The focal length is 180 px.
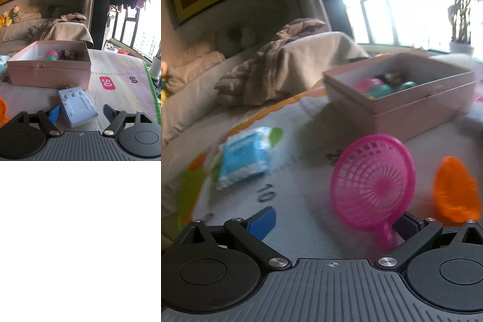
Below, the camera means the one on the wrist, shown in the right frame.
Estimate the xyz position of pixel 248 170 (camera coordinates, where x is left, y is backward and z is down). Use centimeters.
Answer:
(8.9, -21.2, 1.2)

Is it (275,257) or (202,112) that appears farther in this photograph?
(202,112)

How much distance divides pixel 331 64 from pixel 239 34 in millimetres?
881

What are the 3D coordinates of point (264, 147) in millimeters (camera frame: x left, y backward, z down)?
(78, -240, -18)

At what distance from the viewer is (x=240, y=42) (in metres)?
1.001

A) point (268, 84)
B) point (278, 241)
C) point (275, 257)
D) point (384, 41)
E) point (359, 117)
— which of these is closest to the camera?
point (275, 257)

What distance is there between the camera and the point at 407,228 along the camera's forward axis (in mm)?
100

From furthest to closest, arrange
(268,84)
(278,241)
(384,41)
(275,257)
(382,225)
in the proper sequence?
(384,41) > (268,84) > (278,241) > (382,225) > (275,257)

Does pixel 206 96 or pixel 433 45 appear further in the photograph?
pixel 433 45

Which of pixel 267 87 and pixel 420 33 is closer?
pixel 267 87

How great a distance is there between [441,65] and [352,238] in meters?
0.312

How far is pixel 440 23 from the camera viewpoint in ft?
4.943

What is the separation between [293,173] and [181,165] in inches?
25.83

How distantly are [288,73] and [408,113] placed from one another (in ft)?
1.814

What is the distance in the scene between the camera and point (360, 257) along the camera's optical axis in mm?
129

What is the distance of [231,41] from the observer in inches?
38.22

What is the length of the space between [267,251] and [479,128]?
0.281 meters

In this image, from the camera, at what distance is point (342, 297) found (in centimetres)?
4.3

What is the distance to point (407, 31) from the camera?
2088 mm

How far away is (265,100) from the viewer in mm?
670

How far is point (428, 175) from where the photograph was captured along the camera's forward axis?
0.165 metres

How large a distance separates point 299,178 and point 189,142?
0.817 m

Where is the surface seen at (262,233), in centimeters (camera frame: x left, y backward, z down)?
(3.9, -11.1, 4.7)
